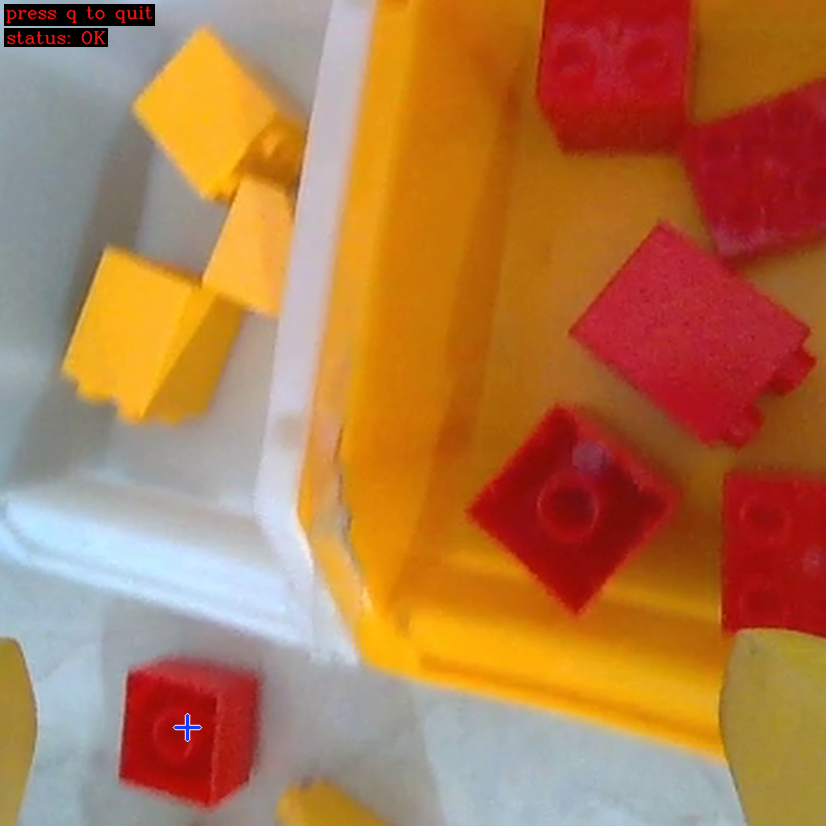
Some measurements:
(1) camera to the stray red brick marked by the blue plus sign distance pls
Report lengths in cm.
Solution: 24.8 cm.
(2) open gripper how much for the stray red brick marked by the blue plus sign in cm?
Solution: 3.7 cm.
